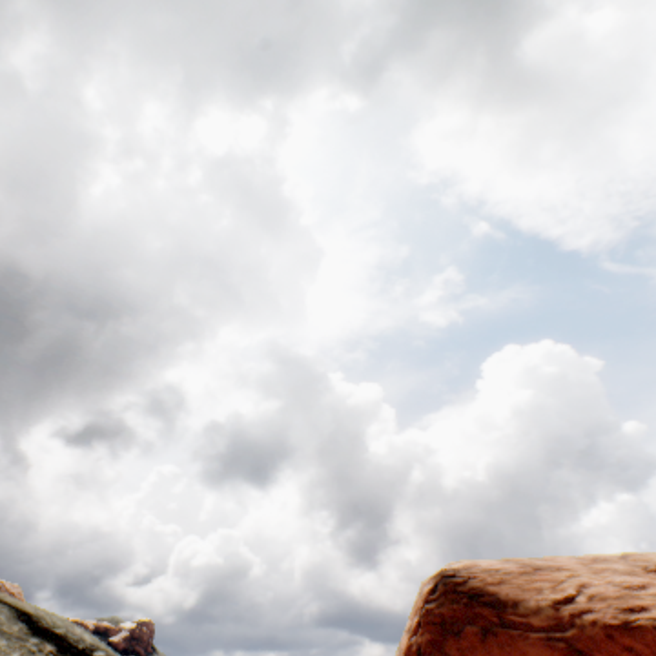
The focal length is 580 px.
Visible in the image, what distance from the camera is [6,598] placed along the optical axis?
186 feet

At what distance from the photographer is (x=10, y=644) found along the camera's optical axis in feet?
158

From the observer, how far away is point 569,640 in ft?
58.8

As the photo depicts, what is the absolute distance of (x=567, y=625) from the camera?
722 inches

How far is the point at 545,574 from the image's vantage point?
2094cm

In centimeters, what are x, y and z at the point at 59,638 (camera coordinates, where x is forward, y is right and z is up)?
(5315, -2595, -2940)

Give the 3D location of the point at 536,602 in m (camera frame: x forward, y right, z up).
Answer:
(19.25, 6.15, -8.41)

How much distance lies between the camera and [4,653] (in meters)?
46.4

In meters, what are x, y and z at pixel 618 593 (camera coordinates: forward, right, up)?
(19.57, 8.65, -8.12)

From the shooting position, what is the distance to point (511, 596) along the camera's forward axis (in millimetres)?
19605

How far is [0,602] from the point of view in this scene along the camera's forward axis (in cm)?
5410

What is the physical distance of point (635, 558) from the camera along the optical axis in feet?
77.7
